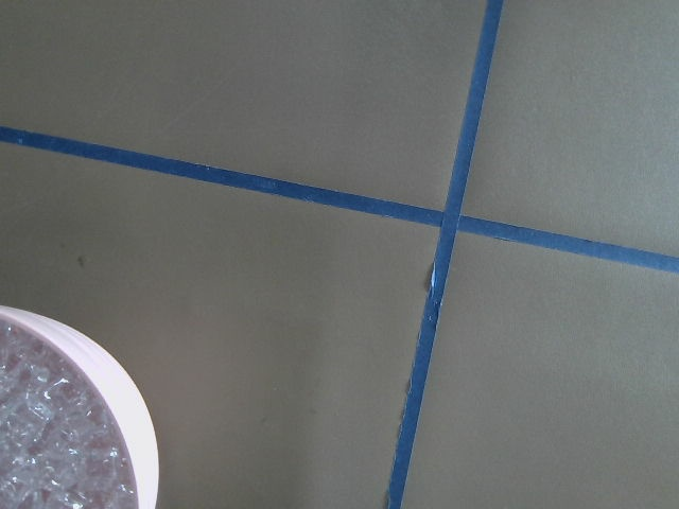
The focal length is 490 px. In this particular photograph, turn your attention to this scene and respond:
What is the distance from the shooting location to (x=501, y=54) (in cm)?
31.8

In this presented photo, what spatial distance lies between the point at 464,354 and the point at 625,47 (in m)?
0.226

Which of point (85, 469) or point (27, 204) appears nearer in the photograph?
point (85, 469)

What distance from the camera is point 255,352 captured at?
32.4 cm

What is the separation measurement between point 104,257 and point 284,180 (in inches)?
5.15

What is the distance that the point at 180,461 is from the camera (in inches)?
12.80

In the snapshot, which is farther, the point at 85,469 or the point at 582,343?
the point at 582,343

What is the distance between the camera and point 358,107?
0.321 m

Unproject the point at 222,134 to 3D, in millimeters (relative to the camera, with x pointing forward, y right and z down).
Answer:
(324, -78, -79)

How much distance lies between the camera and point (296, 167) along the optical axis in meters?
0.322

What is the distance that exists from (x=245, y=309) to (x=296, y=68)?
0.162 metres

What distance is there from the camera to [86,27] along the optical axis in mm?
325

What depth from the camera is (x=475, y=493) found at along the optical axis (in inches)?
12.64

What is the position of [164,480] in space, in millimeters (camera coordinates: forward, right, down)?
(326, -116, 152)

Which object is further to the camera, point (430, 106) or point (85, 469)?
point (430, 106)

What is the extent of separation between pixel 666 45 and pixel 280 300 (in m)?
0.302

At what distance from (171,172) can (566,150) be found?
259 mm

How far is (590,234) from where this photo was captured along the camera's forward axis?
12.52 inches

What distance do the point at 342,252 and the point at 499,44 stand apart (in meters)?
0.170

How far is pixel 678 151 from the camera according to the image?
0.316 metres

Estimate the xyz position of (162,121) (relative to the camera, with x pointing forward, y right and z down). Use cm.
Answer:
(32.5, -11.7, -8.7)
